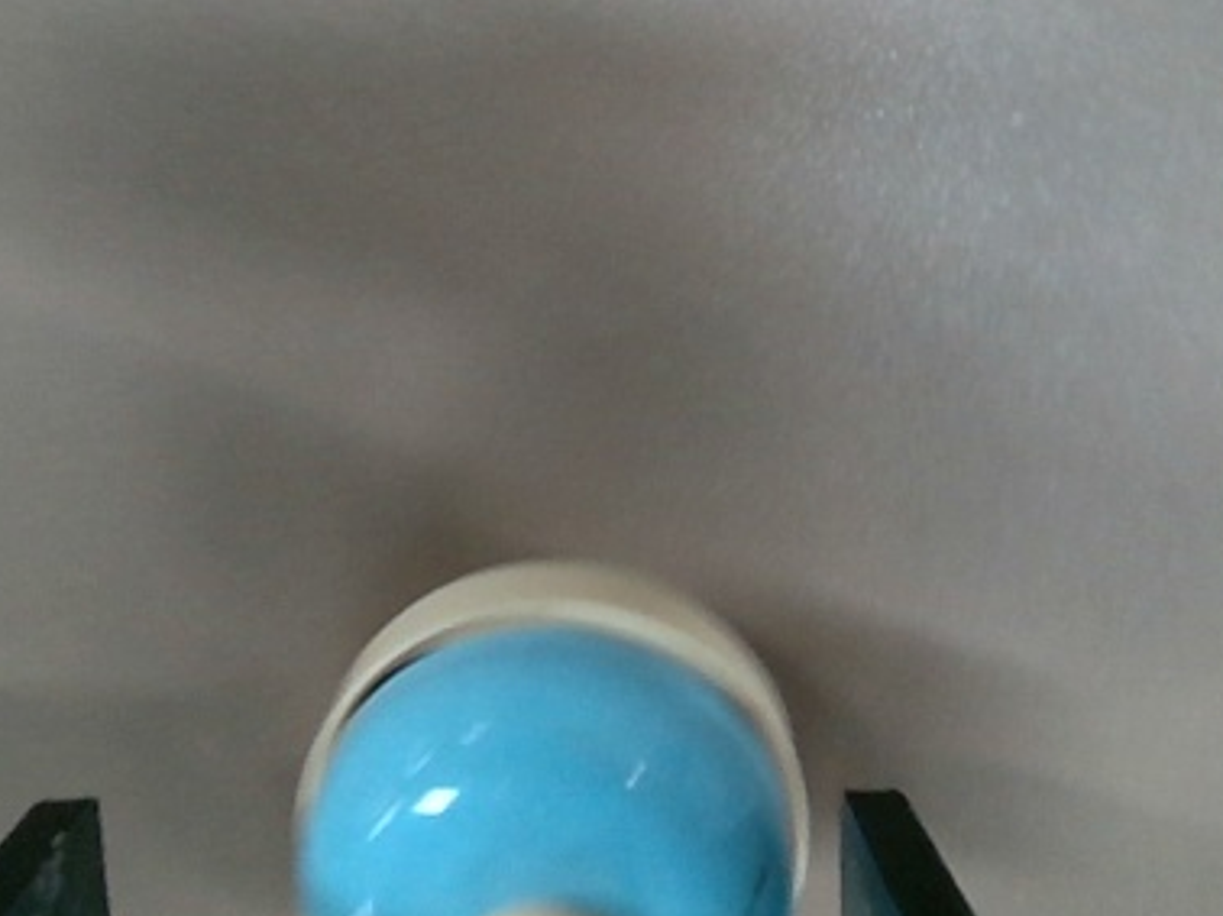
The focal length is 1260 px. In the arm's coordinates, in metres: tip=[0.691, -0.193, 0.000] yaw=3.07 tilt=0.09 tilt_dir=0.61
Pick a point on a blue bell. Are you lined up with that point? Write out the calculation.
Blue bell: at (554, 878)
Spot straight below the gripper: (472, 817)
Gap right in the image ≈ 0.013 m
Gap up in the image ≈ 0.015 m, ignoring height (the point only appears below the landing spot because of the viewpoint)
Image right, in the arm's axes = (cos(yaw), sin(yaw)) = (cos(3.07), sin(3.07)) = (-0.997, 0.072)
Image up, in the arm's axes = (-sin(yaw), cos(yaw)) = (-0.072, -0.997)
Move = gap right * image right + gap up * image up = 0.013 * (-0.997, 0.072) + 0.015 * (-0.072, -0.997) = (-0.014, -0.014) m
Target = tip + move = (0.691, -0.193) + (-0.014, -0.014) = (0.677, -0.207) m
Length of the move = sqrt((-0.014)^2 + (-0.014)^2) = 0.01980 m
Lined up (within 0.02 m)? 0.01980 < 0.02, so yes
